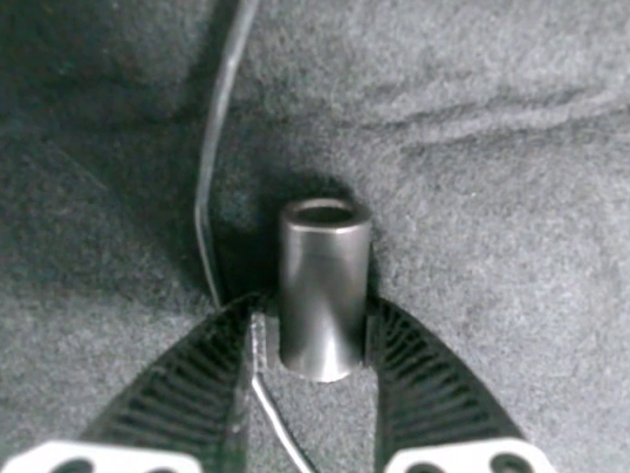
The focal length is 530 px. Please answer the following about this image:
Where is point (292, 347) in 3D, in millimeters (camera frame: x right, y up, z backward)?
(-5, -26, -127)

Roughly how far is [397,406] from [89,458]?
0.048 meters

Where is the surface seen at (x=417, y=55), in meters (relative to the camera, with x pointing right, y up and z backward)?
(0.026, 0.046, -0.132)

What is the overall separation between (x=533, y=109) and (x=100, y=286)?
130 mm

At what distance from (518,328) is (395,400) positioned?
80 millimetres

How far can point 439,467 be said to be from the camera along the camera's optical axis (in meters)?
0.075

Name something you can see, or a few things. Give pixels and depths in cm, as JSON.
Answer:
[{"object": "dark sleeve", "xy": [322, 275], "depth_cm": 11.8}]

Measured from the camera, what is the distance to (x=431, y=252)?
5.95 inches

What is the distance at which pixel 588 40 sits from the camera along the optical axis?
0.429ft

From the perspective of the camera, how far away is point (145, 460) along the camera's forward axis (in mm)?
74

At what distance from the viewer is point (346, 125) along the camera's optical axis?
0.139m

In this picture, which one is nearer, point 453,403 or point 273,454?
point 453,403

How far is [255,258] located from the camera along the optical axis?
153 mm

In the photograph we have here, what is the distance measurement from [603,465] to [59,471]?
0.563 ft

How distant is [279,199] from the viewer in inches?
5.75

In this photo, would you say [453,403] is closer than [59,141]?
Yes

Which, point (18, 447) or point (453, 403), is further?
point (18, 447)

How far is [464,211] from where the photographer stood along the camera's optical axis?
14.7cm
